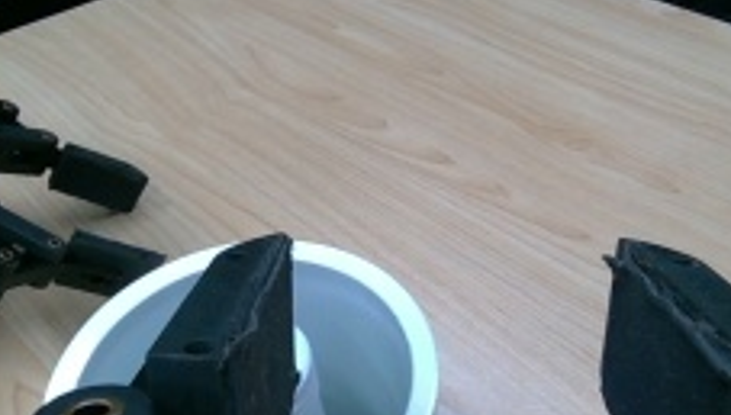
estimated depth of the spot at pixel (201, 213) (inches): 13.7
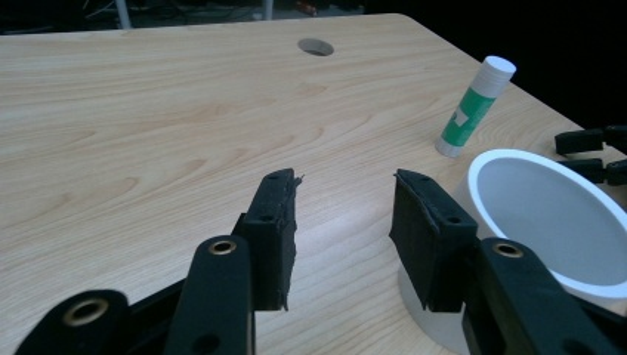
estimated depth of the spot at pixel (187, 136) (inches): 10.8
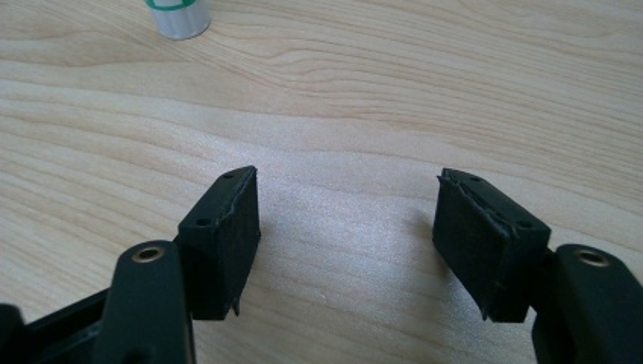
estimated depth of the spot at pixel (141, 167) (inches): 4.6
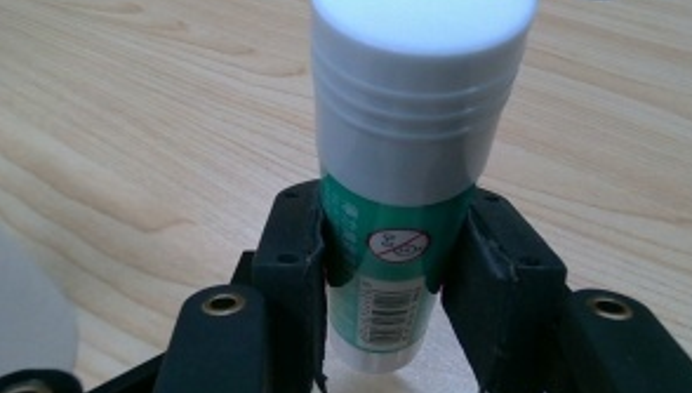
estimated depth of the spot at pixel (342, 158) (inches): 2.8
